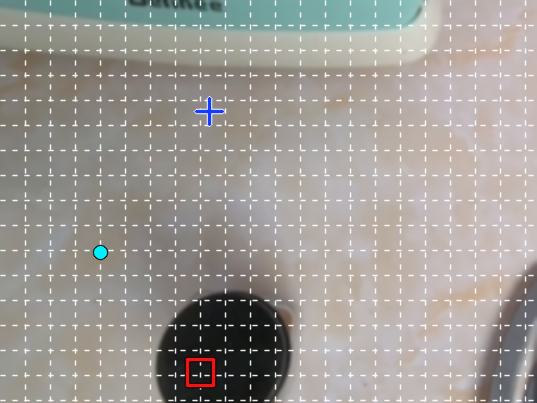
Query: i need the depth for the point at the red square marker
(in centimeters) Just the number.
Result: 19.4
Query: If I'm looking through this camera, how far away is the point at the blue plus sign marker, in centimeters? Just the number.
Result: 32.5
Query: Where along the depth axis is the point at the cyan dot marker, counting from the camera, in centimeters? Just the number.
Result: 31.2
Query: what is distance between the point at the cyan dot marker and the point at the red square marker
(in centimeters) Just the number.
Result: 13.5
